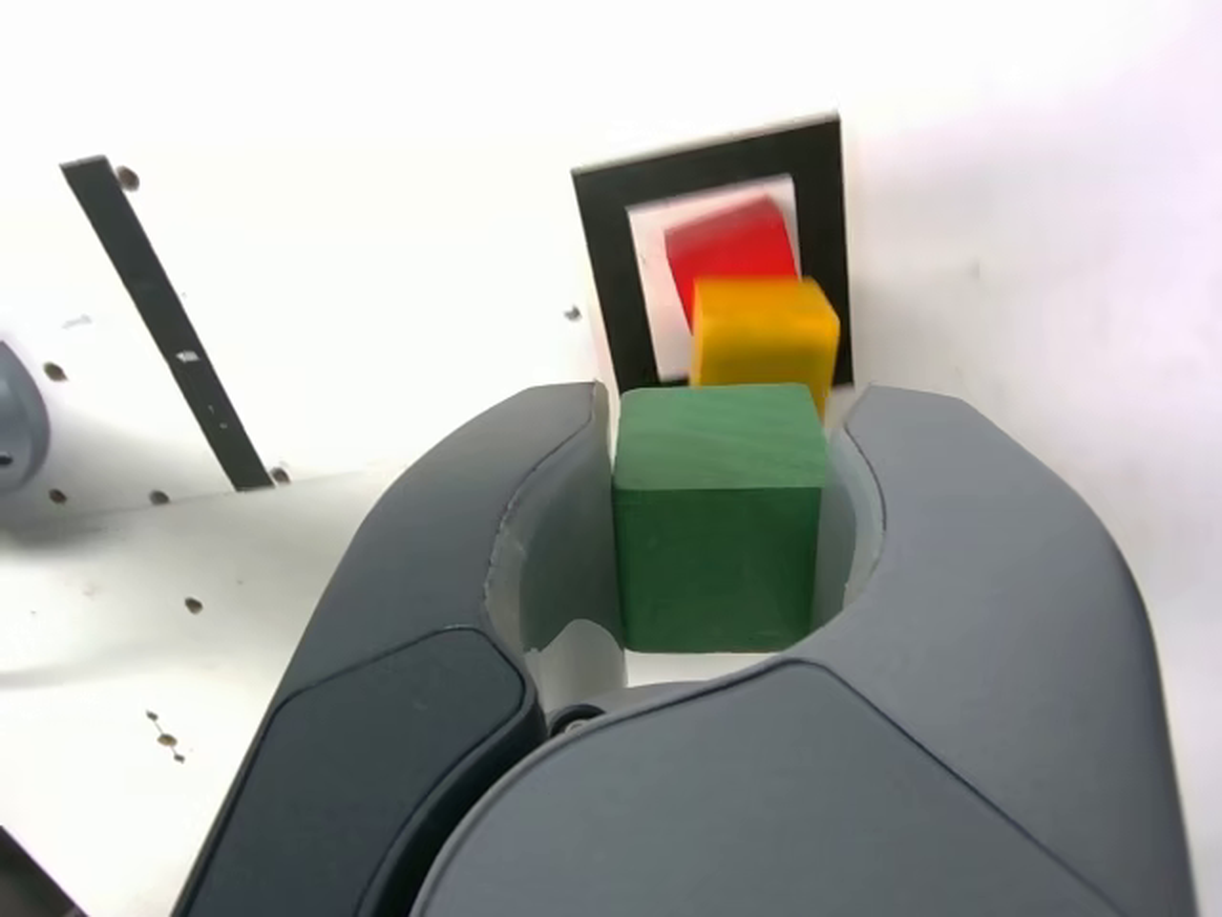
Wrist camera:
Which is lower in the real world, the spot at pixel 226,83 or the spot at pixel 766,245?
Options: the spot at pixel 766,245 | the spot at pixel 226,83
the spot at pixel 226,83
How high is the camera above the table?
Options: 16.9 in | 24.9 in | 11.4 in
11.4 in
